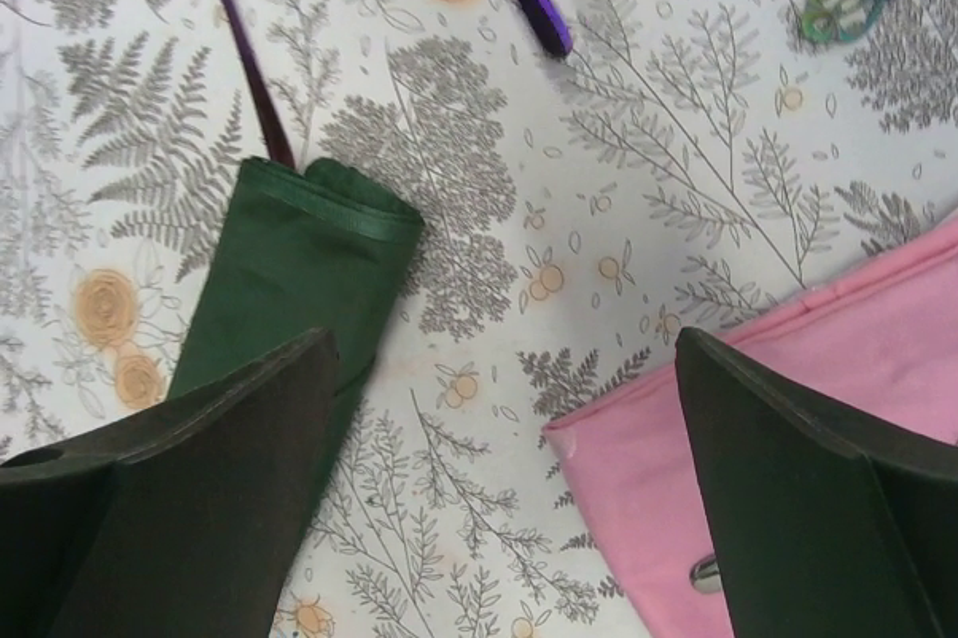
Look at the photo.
how far sideways is the cloth at (876, 339) from the tool tip
Report lengths in meters. No need to be exact.
right by 0.13
How far from the camera would you say the cloth at (876, 339) is, in meters? No need to be exact. Digits only.
0.22
